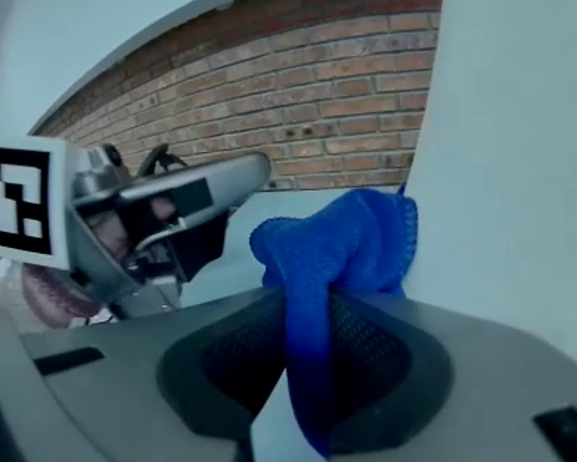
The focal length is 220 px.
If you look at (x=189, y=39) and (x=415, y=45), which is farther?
(x=189, y=39)

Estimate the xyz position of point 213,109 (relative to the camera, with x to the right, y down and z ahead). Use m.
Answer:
(-0.296, -0.446, 0.744)

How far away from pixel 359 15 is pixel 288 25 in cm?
22.3

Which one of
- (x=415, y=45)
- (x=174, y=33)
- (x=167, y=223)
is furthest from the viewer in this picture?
(x=174, y=33)

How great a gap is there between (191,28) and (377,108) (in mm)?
745

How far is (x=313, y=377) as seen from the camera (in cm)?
11.0

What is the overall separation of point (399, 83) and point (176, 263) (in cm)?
70.1

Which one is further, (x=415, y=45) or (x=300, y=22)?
(x=300, y=22)

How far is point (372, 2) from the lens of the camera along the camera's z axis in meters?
0.394

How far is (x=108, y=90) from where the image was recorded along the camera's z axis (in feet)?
2.789

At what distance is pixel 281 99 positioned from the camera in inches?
25.55

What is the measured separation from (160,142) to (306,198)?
0.740 metres

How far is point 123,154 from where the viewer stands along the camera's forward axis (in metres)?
1.043

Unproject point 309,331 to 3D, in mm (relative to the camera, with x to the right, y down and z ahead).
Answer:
(10, 50, 110)

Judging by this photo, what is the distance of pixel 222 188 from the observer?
0.458 ft

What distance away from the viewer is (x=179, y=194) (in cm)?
12.5

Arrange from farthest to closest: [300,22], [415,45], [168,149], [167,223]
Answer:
[168,149] > [300,22] > [415,45] > [167,223]

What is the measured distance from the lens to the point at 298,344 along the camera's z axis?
0.111m

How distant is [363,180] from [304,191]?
0.218 meters

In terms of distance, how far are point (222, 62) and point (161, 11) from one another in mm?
276

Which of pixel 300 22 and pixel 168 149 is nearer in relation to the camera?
pixel 300 22

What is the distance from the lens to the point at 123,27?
1.667 feet

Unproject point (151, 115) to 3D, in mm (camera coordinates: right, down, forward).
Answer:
(-644, -493, 849)
